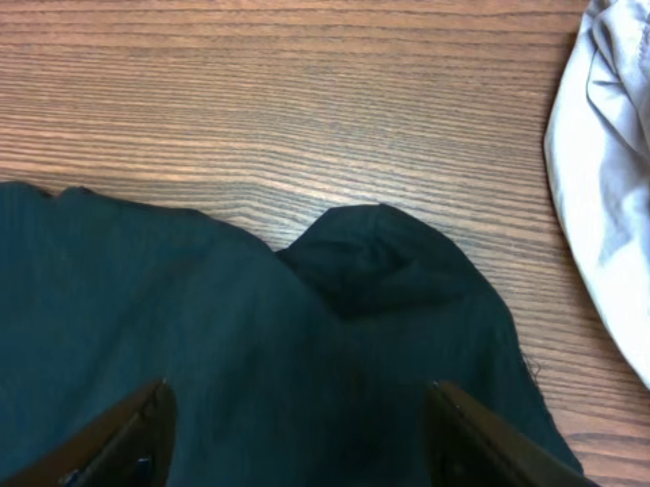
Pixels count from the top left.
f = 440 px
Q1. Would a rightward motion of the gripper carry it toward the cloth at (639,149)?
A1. yes

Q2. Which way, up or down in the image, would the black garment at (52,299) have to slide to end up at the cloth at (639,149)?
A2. up

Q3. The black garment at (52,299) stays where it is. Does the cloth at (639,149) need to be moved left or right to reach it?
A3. left

